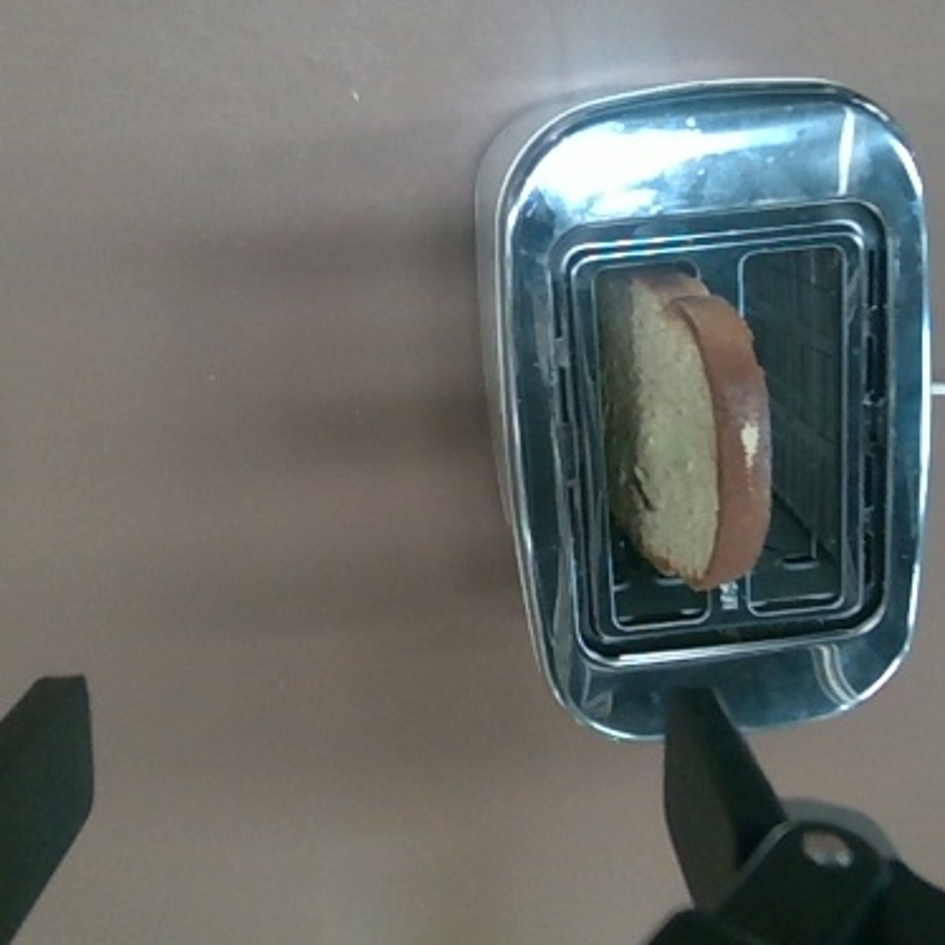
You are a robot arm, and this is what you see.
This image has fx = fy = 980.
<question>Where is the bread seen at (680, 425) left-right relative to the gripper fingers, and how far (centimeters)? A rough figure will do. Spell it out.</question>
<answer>Nine centimetres to the right.</answer>
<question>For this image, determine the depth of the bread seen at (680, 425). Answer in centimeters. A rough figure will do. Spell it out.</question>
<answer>Thirty-three centimetres.</answer>
